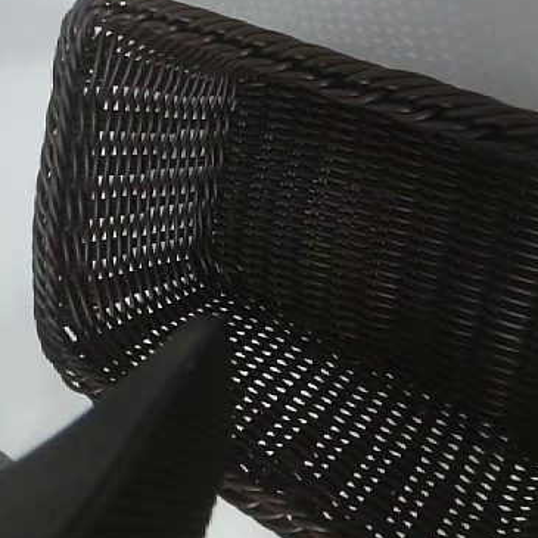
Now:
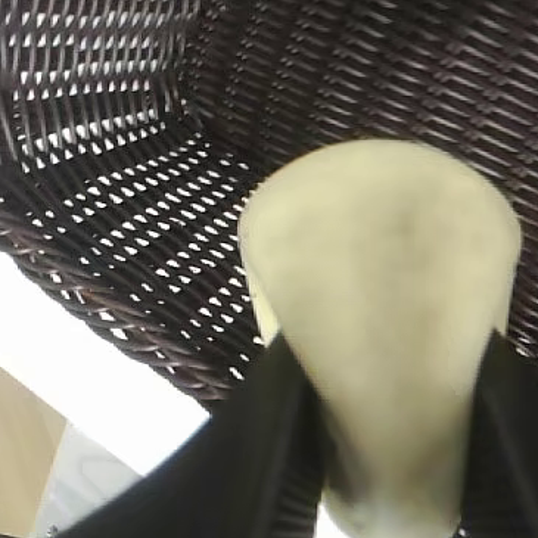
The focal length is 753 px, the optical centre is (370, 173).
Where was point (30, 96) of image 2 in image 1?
[99, 277]
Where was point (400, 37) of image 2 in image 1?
[352, 194]
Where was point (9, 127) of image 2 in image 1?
[85, 302]
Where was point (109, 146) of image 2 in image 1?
[159, 306]
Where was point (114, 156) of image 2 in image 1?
[162, 313]
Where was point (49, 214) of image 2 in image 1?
[114, 362]
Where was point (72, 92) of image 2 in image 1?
[130, 269]
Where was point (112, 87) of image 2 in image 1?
[160, 261]
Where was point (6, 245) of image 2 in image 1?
[85, 388]
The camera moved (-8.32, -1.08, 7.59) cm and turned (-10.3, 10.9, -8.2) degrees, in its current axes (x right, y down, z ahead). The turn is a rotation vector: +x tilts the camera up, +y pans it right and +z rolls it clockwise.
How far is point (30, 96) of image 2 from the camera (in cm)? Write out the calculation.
In image 1: (99, 277)
Lens distortion: small
Corrected for the turn = (99, 277) rotated by (10.3, -10.9, 8.2) degrees = (-79, 90)
Disparity in x = -79 - 30 = -109 px
Pixels from centre = -79 - 370 = -449 px
Depth = (focal length * move right - pixels from centre * move ahead) / disparity = (753 * (-8.32) - (-449) * 7.59) / (-109) = (-6264.96 - (-3407.91)) / (-109) = -2857.05 / (-109) = 26.2 cm
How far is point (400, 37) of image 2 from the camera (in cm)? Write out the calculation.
In image 1: (352, 194)
Lens distortion: small
Corrected for the turn = (352, 194) rotated by (10.3, -10.9, 8.2) degrees = (212, 43)
Disparity in x = 212 - 400 = -188 px
Pixels from centre = 212 - 370 = -158 px
Depth = (focal length * move right - pixels from centre * move ahead) / disparity = (753 * (-8.32) - (-158) * 7.59) / (-188) = (-6264.96 - (-1199.22)) / (-188) = -5065.74 / (-188) = 26.9 cm
